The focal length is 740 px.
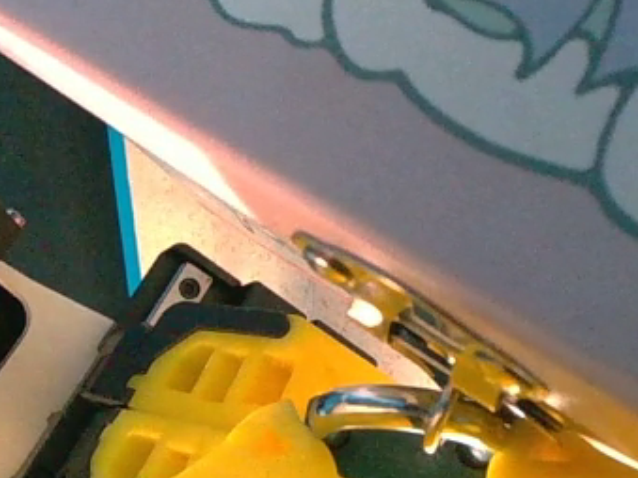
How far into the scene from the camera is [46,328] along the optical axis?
0.582 ft

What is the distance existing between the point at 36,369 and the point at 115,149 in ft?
1.775

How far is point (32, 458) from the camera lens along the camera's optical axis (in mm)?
169

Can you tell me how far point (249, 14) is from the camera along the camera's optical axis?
0.062 meters

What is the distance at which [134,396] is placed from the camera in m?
0.160

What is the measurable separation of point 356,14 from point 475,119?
0.014 m

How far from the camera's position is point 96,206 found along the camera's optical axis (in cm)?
70.8

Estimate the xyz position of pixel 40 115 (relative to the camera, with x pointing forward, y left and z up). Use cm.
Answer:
(66.9, 24.1, 10.9)

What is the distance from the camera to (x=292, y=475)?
0.078m

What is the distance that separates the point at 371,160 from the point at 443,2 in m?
0.014

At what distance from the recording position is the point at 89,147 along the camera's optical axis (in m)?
0.695

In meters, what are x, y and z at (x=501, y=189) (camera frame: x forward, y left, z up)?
(0.052, -0.013, 0.004)

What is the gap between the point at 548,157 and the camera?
51 mm

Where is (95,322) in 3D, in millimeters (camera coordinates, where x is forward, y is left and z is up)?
(192, 55, -20)

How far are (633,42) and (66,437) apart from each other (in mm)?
151

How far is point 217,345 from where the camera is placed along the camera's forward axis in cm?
15.7

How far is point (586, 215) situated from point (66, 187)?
68.8 cm
